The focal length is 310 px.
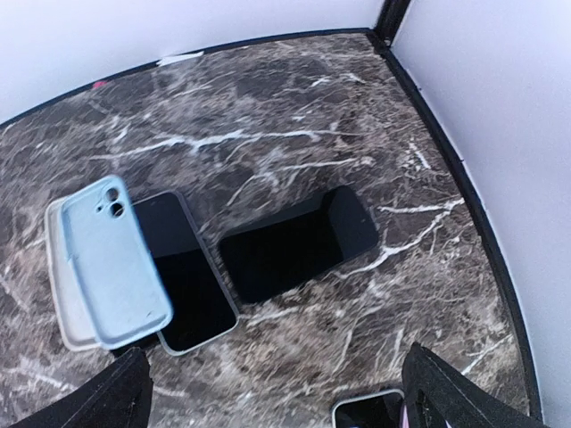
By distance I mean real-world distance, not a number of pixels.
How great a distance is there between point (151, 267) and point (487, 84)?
432 mm

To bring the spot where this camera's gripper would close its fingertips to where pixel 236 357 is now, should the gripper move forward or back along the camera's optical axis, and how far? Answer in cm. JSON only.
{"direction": "forward", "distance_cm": 15.9}

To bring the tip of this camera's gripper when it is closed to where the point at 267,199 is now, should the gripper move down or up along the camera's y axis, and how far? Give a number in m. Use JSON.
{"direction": "up", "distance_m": 0.067}

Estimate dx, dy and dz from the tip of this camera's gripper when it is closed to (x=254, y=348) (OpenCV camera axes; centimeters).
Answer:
(-2.1, 6.8, 16.3)

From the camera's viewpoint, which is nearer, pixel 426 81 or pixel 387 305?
pixel 387 305

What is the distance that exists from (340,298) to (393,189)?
0.433 ft

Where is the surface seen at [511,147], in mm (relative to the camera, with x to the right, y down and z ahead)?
(287, -82, 292)

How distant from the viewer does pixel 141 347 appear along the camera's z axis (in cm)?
24.6

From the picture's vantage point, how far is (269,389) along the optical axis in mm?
244

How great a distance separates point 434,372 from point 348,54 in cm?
42.0

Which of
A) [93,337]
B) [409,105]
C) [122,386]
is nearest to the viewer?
[122,386]

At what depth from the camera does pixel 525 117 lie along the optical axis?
25.8 centimetres

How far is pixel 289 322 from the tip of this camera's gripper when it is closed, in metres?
0.178

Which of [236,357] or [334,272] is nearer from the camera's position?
[236,357]

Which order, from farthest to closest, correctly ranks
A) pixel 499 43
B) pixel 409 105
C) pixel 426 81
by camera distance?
pixel 426 81, pixel 409 105, pixel 499 43

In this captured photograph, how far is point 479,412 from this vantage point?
49mm

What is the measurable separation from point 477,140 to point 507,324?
9.50 inches

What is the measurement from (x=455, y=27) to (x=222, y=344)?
47.6 cm

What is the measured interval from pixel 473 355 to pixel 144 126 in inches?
17.80

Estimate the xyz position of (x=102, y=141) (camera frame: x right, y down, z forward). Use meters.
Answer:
(-0.208, -0.087, 0.316)

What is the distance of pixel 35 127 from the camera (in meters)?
0.320

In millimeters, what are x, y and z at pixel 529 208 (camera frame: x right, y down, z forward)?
(305, -8, 283)

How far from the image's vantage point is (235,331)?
0.260 m

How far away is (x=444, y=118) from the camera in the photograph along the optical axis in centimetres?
40.3

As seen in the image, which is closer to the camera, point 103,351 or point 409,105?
point 103,351

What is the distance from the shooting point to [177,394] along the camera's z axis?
0.236m

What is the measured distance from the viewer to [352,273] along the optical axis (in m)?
0.284
